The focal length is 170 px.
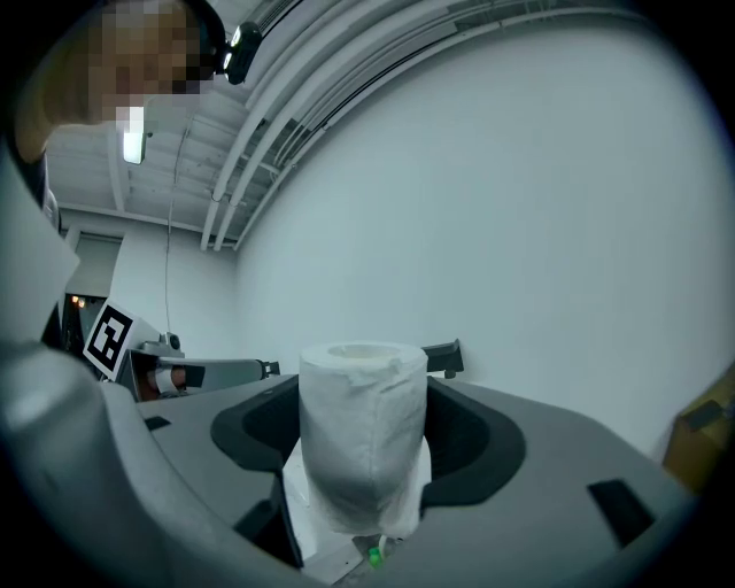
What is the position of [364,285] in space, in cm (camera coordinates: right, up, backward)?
(-1.2, 2.1, -69.7)

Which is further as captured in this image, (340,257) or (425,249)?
(340,257)

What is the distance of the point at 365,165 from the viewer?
764 millimetres

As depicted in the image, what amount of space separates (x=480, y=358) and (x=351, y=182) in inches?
37.05

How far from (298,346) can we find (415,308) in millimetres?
739

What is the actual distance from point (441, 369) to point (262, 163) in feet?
5.863

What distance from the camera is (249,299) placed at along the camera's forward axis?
1.572 m

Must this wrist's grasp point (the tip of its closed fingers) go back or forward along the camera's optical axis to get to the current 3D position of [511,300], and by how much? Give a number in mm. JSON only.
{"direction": "forward", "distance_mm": 284}

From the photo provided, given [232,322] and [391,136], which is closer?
[391,136]

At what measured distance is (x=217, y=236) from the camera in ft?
5.408

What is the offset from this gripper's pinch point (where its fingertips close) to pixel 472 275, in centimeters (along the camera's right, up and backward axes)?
(31.5, 9.9, -35.6)

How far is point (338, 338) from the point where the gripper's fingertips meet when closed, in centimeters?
68.2

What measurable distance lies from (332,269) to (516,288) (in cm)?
72.8

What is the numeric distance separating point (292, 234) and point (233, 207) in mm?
951

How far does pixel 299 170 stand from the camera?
4.016ft

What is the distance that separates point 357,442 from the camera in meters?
0.054

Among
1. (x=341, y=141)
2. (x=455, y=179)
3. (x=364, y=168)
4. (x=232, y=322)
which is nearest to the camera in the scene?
(x=455, y=179)

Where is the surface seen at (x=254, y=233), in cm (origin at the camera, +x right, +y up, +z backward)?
(-129.4, 65.2, -172.7)

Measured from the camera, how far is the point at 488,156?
429 mm

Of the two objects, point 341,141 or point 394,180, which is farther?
point 341,141

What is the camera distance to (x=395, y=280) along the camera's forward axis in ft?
2.020

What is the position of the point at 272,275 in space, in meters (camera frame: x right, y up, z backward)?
(-0.738, 0.121, -1.249)

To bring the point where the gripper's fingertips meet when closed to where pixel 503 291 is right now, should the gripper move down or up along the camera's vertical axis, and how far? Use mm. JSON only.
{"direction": "up", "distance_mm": 52}

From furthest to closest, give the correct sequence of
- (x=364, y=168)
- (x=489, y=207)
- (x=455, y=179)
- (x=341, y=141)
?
(x=341, y=141) → (x=364, y=168) → (x=455, y=179) → (x=489, y=207)

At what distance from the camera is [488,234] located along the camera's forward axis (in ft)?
1.438

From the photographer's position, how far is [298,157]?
1.098 meters

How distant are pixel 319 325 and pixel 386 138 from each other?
1008 millimetres
